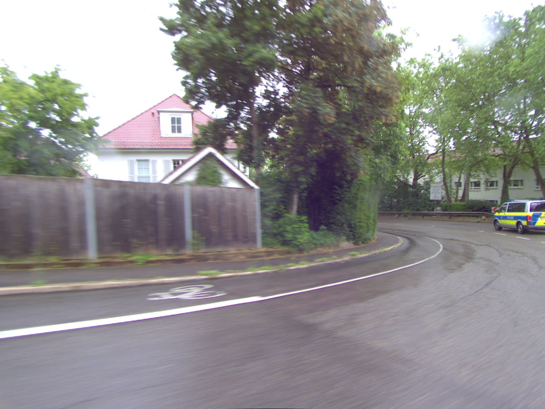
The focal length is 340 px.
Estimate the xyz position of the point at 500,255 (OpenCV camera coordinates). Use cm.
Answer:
(785, 168, 1156)

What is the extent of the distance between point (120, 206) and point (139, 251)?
1.16 m

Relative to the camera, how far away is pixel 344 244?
1410 centimetres

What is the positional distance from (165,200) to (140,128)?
1615 cm

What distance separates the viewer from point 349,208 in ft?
46.4

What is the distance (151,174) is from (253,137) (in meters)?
13.6

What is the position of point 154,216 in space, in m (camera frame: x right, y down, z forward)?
(-2.97, 0.30, 8.45)

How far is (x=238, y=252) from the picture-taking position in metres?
9.66

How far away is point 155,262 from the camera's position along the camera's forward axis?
26.8ft

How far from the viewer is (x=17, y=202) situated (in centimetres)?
708

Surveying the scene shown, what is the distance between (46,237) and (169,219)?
8.76 feet

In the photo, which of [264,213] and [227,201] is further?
[264,213]

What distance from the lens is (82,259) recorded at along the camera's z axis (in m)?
7.46

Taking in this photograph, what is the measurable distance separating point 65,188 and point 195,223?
3.09m

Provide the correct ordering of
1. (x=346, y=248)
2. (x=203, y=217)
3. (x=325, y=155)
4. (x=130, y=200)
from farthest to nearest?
(x=325, y=155)
(x=346, y=248)
(x=203, y=217)
(x=130, y=200)

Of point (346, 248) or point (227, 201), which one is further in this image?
point (346, 248)

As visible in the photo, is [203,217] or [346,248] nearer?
[203,217]

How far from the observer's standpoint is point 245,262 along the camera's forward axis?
8.43 metres

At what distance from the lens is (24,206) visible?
7.13m

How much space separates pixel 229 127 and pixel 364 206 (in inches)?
273

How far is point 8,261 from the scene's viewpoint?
687 centimetres

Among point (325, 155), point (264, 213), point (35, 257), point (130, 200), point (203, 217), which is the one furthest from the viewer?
point (325, 155)

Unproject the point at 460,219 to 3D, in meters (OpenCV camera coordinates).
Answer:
(17.62, 1.37, 31.47)
